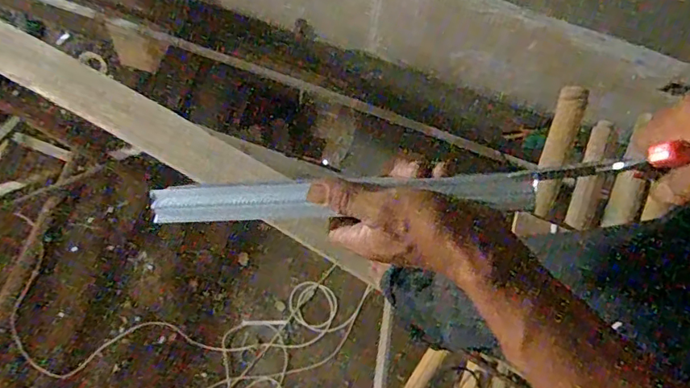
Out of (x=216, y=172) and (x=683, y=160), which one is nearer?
(x=683, y=160)

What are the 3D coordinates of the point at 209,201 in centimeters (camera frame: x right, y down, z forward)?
(-10.6, 0.6, 40.1)

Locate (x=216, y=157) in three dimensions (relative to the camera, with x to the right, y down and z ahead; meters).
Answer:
(-0.302, -0.086, 1.203)

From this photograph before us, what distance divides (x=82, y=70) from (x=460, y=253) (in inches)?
45.87

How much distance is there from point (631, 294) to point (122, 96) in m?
1.21

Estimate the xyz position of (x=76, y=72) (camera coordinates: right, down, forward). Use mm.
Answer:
(-631, -287, 1201)

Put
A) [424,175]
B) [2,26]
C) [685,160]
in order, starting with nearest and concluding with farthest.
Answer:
[685,160], [424,175], [2,26]

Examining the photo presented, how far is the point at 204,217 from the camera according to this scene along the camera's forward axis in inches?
15.80

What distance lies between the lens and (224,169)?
1.20 m

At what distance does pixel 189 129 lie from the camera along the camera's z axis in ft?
4.01

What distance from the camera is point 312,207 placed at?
0.38 m

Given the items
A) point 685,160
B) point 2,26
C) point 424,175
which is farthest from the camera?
point 2,26

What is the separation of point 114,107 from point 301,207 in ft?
3.33

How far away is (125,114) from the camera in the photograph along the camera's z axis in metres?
1.23

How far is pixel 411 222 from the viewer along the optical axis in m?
0.33

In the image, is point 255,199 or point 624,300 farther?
point 255,199

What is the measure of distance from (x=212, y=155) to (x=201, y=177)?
0.188 feet

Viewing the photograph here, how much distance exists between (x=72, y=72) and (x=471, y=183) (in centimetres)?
113.8

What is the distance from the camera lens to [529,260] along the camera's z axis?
32.9 centimetres

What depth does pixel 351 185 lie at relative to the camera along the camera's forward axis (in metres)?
0.36

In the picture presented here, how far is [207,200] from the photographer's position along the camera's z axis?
1.316 feet

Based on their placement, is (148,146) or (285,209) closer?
(285,209)

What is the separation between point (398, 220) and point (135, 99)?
1.09 meters
